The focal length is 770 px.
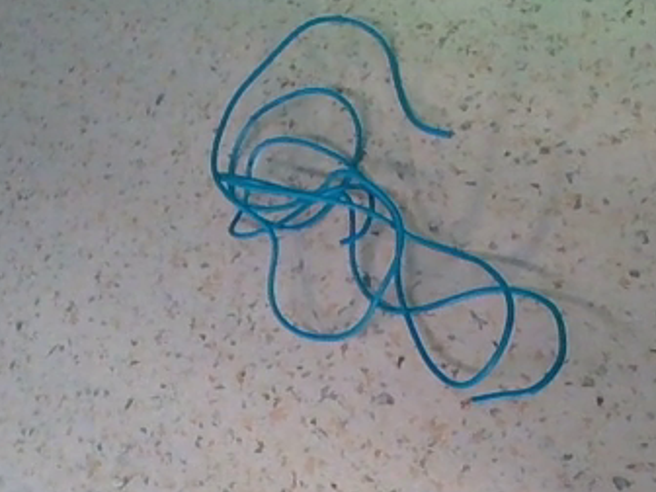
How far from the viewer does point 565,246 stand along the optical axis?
207 millimetres

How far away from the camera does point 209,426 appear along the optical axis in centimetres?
25.0

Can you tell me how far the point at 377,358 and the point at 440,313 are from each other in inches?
0.91

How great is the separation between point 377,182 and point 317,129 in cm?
3.6

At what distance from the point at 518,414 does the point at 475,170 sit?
7.7 centimetres

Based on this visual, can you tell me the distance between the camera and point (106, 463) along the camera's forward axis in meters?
0.267

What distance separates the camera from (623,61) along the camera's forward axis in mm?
219

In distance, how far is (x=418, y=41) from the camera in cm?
26.4

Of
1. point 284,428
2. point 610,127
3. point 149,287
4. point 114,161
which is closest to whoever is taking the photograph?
point 610,127

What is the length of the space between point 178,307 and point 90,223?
6.5cm

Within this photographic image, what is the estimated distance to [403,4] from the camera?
0.900ft

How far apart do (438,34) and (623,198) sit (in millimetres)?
93

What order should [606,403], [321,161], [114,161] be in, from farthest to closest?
[114,161]
[321,161]
[606,403]

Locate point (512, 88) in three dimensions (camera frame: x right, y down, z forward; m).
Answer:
(0.058, -0.049, 0.237)

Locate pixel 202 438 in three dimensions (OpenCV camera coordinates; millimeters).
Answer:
(-40, 62, 250)

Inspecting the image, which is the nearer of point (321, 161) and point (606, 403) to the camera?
point (606, 403)

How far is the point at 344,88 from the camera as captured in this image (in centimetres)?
27.4

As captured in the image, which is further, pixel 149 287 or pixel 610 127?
pixel 149 287

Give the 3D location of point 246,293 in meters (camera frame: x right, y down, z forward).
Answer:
(-0.026, 0.016, 0.262)

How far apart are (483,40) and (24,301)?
0.205 m

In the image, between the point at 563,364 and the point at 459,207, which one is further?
the point at 459,207

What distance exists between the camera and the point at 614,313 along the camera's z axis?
0.193 meters

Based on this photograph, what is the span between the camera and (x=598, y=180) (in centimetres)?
21.0
